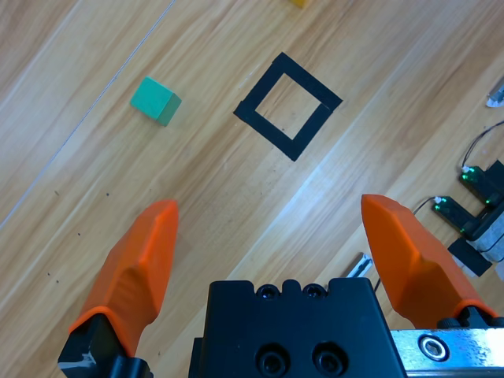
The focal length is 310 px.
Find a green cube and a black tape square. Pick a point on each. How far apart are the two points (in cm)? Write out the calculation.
Green cube: pixel (154, 100), depth ≈ 37.0 cm
Black tape square: pixel (293, 147), depth ≈ 40.5 cm
Difference in the image plane ≈ 17.8 cm
Depth difference = 40.5 - 37.0 = 3.5 cm
Total distance = √(difference in the image plane² + depth difference²) = √(17.8² + 3.5²) = 18.1 cm
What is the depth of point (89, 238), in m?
0.416
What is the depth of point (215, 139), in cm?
40.8
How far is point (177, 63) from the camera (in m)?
0.408
